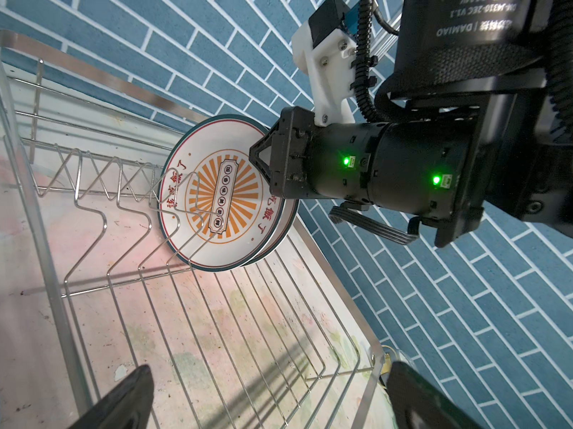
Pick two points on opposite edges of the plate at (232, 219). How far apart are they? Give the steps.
True size ~ 18.3 cm
Edge pixels: (200, 122), (235, 266)
Apparent size = sqrt((235 - 200)**2 + (266 - 122)**2) = 148 px
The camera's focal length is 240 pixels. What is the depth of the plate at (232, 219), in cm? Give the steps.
Distance = focal length * true size / apparent size = 240 * 18.3 / 148 = 29.7 cm
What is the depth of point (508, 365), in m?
0.514
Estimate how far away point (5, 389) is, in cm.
16.3
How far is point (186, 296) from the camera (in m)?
0.298
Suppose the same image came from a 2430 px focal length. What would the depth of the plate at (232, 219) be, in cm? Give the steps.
Distance = focal length * true size / apparent size = 2430 * 18.3 / 148 = 300.5 cm
